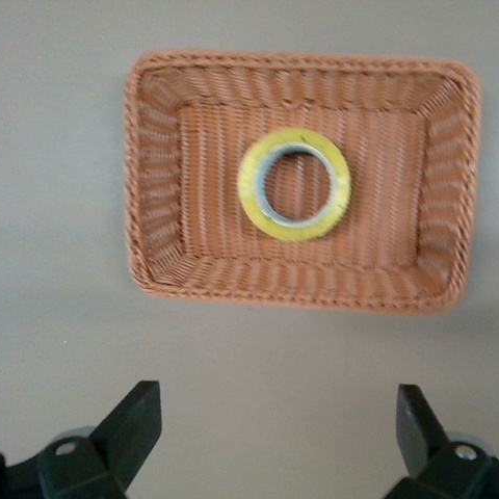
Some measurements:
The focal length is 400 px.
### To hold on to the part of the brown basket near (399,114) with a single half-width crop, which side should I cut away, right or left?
Left

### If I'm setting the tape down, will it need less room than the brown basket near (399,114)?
Yes

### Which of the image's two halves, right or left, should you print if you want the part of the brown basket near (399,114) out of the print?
Left

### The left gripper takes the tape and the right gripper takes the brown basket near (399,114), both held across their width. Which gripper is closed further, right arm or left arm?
Left arm

